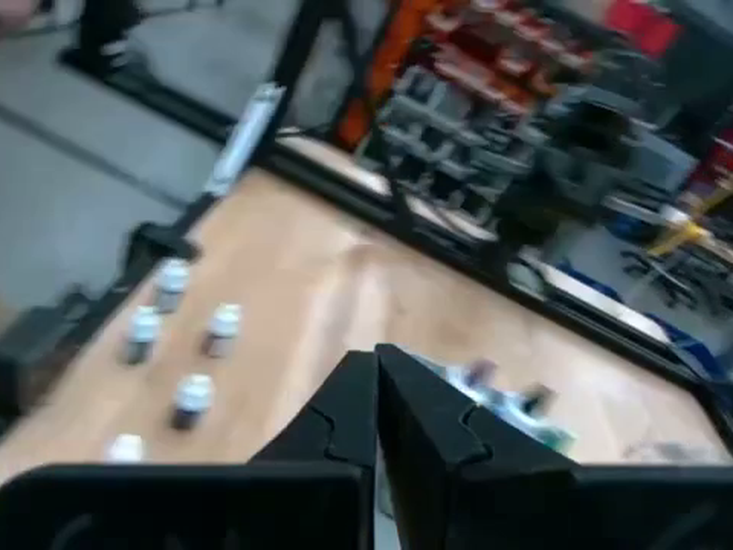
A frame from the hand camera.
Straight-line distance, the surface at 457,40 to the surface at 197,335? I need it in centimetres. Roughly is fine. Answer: ~183 cm
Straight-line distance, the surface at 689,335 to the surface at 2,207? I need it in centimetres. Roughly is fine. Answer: ~364 cm
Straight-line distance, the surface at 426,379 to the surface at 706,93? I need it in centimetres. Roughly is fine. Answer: ~449 cm
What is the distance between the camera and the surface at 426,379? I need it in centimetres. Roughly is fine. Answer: ~9 cm
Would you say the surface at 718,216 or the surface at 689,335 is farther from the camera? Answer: the surface at 689,335
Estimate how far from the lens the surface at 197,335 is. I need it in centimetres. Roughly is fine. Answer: ~39 cm
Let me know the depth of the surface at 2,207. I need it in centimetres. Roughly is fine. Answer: ~133 cm
